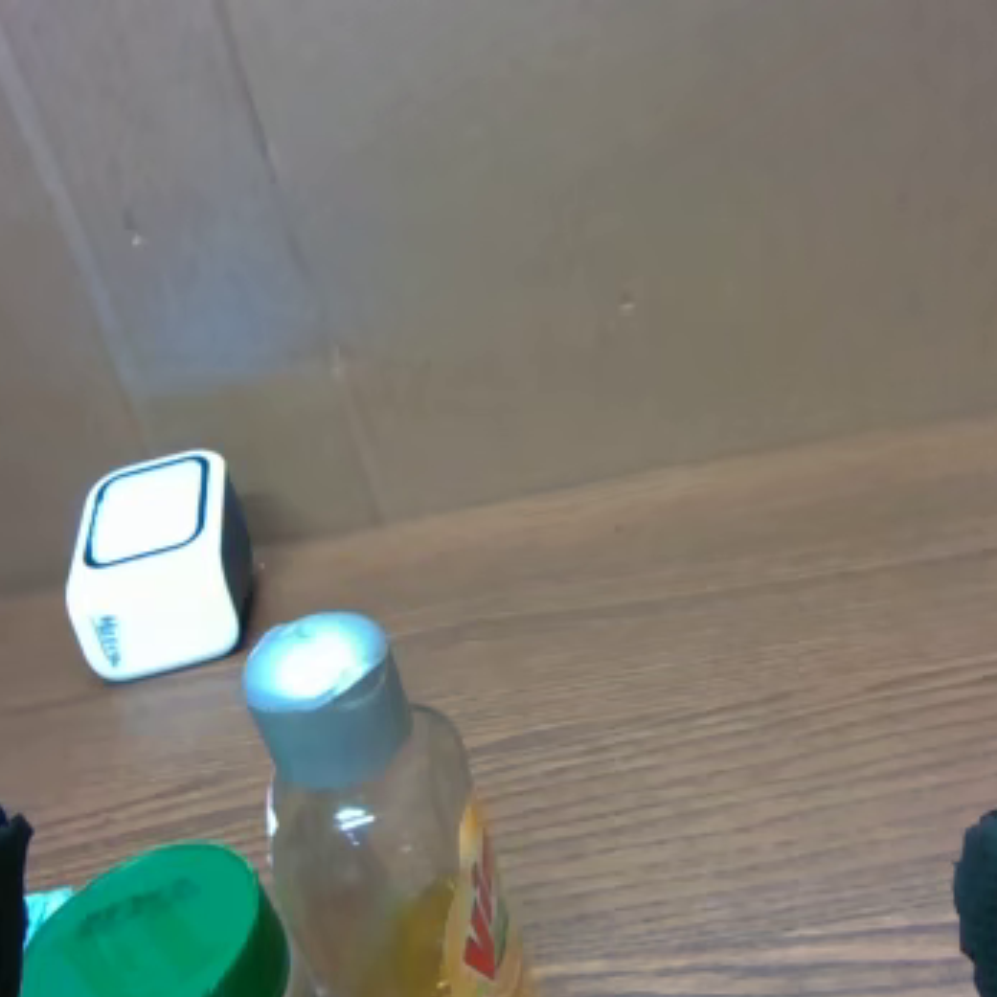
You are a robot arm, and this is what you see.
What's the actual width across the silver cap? Around 2.9 cm
